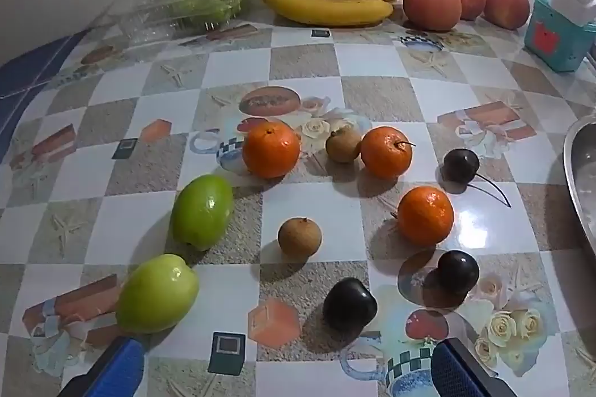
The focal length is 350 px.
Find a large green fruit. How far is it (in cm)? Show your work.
Position in the image: (204, 206)
Endpoints: (175, 200), (229, 220)
Span in pixels = √((229 − 175)² + (220 − 200)²) = 58 px
Actual span ≈ 3.6 cm
Distance = focal length × actual span / span in pixels = 350 × 3.6 / 58 = 21.7 cm
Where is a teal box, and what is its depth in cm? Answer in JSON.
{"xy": [557, 47], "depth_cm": 28.8}
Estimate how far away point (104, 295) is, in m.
0.216
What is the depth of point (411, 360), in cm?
17.9
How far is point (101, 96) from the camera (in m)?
0.324
